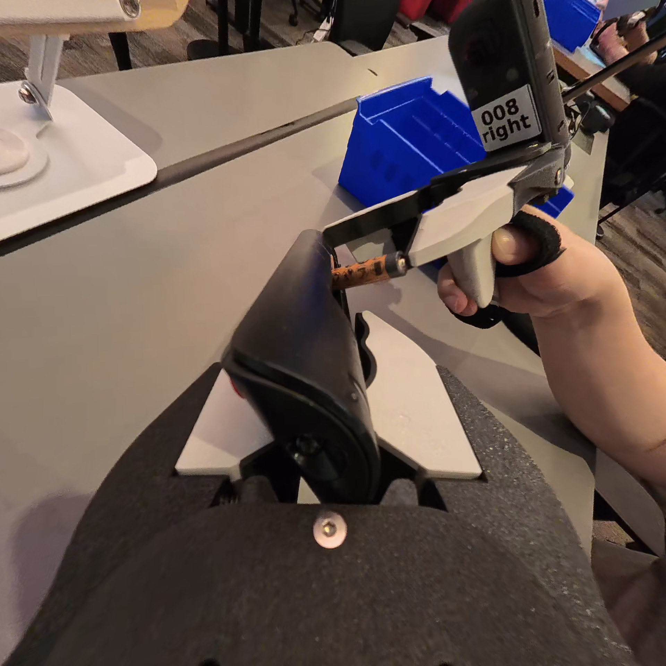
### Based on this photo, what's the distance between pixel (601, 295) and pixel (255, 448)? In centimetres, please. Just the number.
27.7

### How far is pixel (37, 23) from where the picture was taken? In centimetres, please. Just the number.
15.4

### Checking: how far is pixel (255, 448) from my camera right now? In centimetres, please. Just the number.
6.6

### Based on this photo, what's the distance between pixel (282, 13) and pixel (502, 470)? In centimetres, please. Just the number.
339.5

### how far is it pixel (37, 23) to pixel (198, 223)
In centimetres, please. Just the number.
15.1

